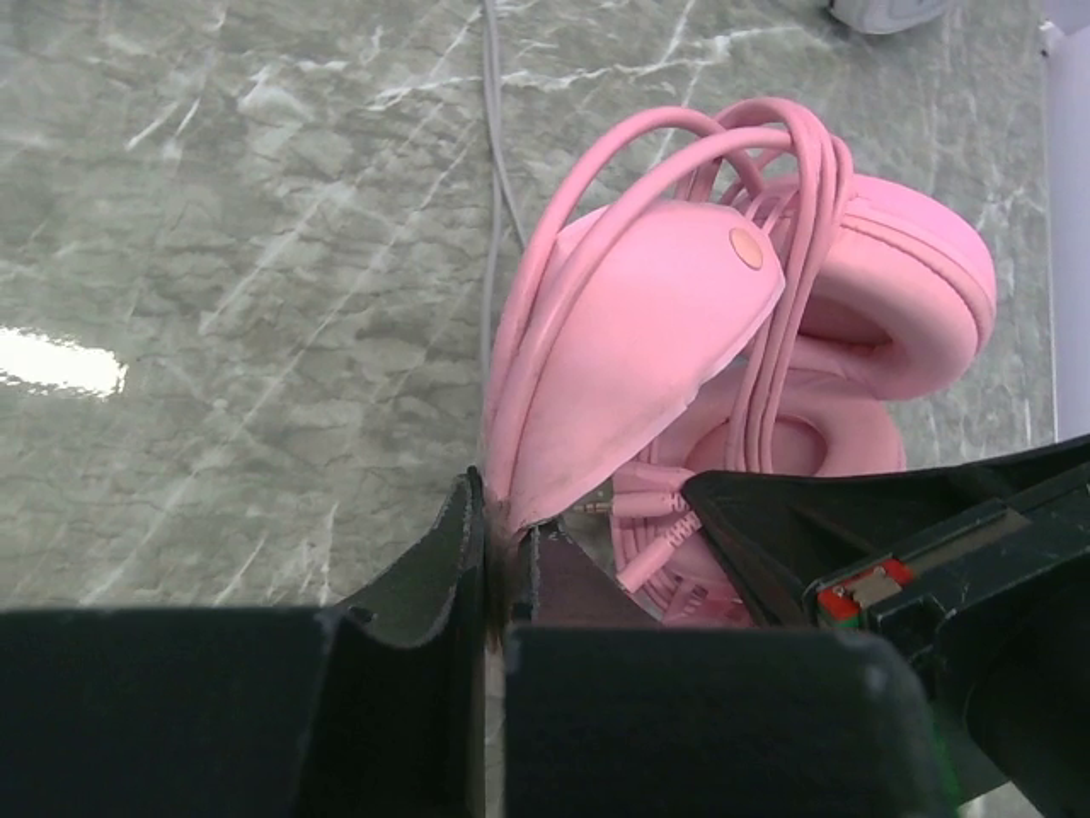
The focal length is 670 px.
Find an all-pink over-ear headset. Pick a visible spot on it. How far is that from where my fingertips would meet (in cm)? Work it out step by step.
Where the fingertips would meet: at (516, 492), depth ≈ 14.9 cm
All-pink over-ear headset: at (634, 305), depth ≈ 13.4 cm
Ahead = object depth - fingertip depth = 13.4 - 14.9 = -1.5 cm
Right of the fingertips ≈ 2.4 cm
Down from the fingertips ≈ -3.9 cm
Straight-line distance = sqrt(ahead^2 + right^2 + down^2) = sqrt((-1.5)^2 + 2.4^2 + (-3.9)^2) = 4.8 cm
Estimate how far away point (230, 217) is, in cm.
22.9
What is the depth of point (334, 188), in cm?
24.9
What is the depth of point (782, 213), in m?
0.187
